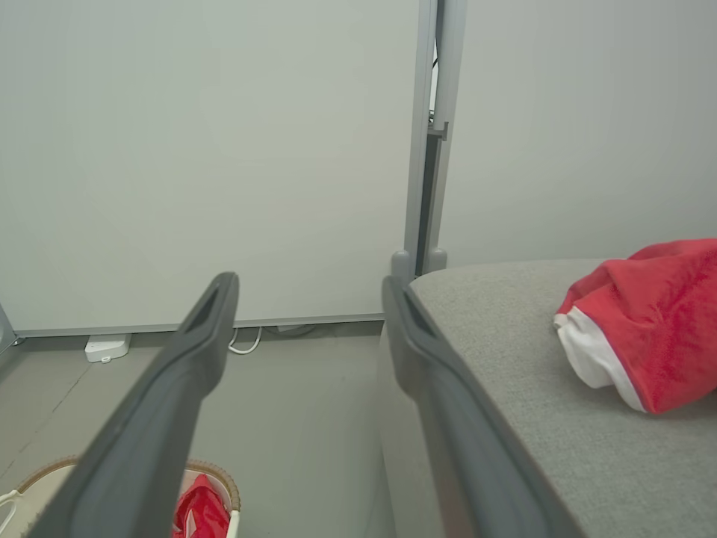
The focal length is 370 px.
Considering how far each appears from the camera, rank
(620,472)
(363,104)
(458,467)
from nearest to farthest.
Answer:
(458,467), (620,472), (363,104)

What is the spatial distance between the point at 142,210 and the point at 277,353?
435 mm

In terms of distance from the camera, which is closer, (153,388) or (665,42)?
(153,388)

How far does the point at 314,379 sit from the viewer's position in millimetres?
785

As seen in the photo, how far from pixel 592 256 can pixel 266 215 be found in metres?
0.724

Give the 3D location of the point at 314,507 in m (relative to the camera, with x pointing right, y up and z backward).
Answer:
(-0.067, -0.365, -0.550)

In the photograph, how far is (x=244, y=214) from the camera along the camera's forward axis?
72.1cm

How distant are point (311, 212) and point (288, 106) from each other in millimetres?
204

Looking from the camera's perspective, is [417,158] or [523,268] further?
[417,158]

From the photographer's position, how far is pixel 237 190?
2.285ft

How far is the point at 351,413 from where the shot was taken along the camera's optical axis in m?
0.711

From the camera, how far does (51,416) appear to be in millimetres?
661

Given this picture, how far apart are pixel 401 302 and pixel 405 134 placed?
2.167 feet

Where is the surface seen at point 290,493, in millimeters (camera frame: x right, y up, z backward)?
(-107, -357, -568)

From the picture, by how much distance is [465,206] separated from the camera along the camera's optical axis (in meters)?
0.777

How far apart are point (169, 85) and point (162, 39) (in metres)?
0.071

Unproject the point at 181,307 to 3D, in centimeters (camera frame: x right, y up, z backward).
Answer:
(-40.6, -8.8, -79.8)

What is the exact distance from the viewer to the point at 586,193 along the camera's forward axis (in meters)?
0.791

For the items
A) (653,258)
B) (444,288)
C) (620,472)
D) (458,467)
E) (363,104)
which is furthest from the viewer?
(363,104)

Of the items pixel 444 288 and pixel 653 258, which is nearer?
pixel 653 258

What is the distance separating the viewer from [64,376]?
2.486 feet

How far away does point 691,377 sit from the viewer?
0.818 feet

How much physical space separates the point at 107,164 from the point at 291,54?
1.327ft
